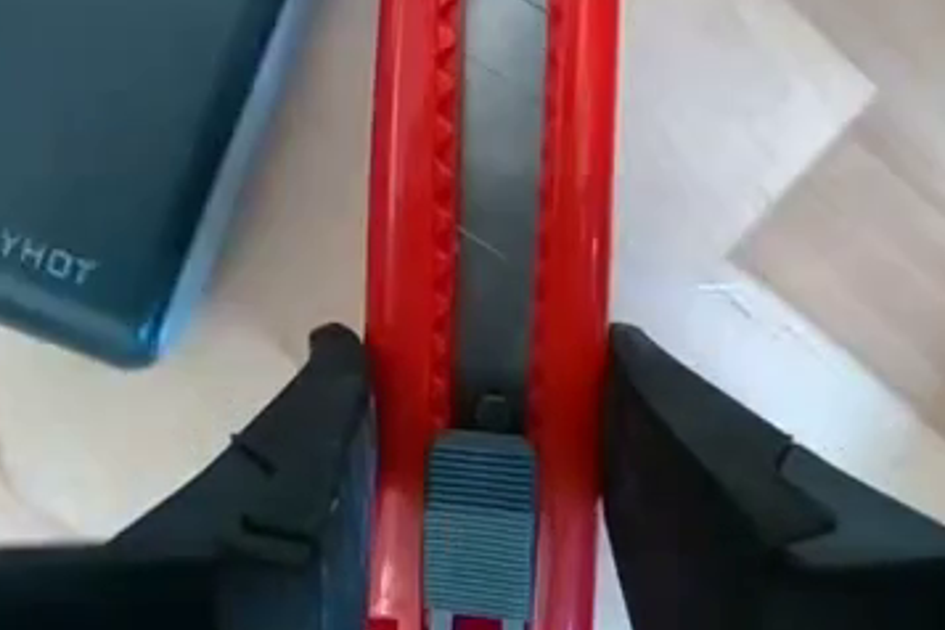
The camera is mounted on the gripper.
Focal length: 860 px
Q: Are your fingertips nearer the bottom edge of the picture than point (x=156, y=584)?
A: No.
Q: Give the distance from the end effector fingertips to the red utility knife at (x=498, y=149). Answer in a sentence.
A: Right now, the red utility knife at (x=498, y=149) is 1.1 inches from the gripper tips.
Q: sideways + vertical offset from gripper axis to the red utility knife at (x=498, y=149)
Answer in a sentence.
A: Aligning the claw with the red utility knife at (x=498, y=149) in the end effector's frame takes 0.1 inches left and 1.1 inches up.
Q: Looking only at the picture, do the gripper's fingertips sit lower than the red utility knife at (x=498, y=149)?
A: Yes.
